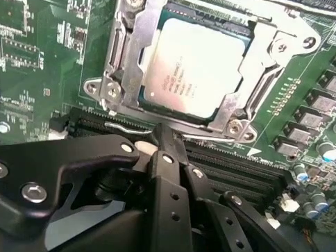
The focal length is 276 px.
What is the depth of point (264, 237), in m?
0.100
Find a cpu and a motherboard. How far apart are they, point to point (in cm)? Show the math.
Cpu: at (195, 63), depth ≈ 13.0 cm
Motherboard: at (9, 59), depth ≈ 14.9 cm
Gap in the image plane ≈ 9.9 cm
Depth gap = 14.9 - 13.0 = 1.9 cm
Straight-line distance = √(gap in the image plane² + depth gap²) = √(9.9² + 1.9²) = 10.1 cm
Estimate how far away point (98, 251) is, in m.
0.068
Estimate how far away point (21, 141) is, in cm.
18.5
